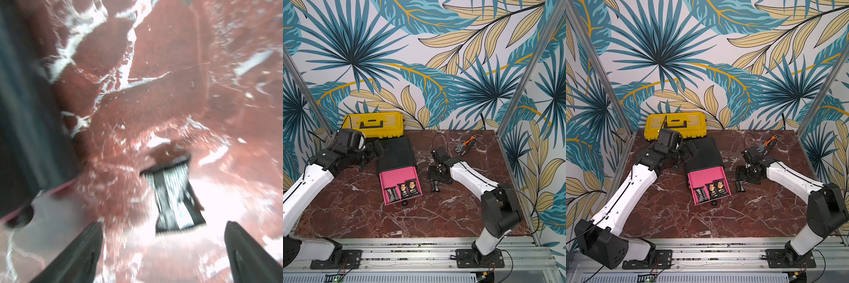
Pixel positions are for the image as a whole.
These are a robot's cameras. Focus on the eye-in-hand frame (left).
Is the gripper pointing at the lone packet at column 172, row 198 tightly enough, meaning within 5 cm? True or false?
True
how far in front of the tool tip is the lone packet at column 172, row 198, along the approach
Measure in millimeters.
46
